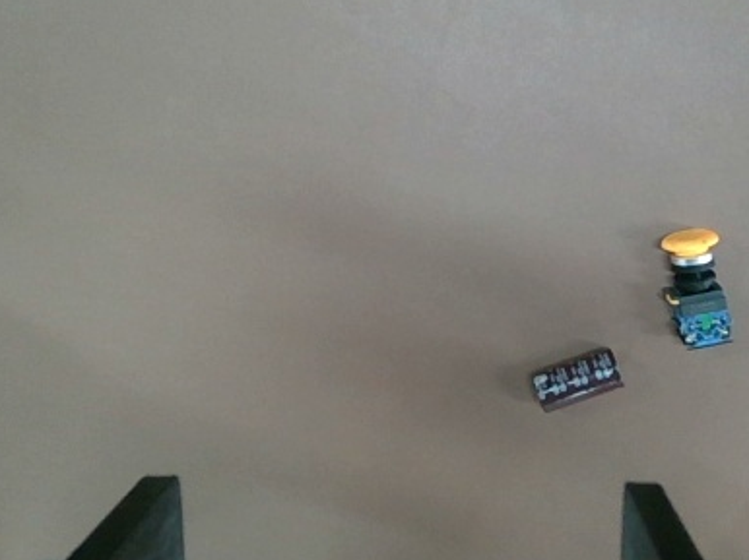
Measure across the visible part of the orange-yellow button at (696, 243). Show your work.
Real size ≈ 3.7 cm
Edges: (660, 243), (716, 243)
Size in pixels = 716 - 660 = 56 px
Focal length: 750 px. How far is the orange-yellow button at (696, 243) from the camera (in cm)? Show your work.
Distance from the camera = focal length * real size / size in pixels = 750 * 3.7 / 56 = 49.6 cm
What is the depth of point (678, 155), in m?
0.535
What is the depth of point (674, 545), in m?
0.122
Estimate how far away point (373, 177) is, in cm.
55.0
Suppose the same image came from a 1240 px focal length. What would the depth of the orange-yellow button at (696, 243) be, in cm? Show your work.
Distance from the camera = focal length * real size / size in pixels = 1240 * 3.7 / 56 = 81.9 cm
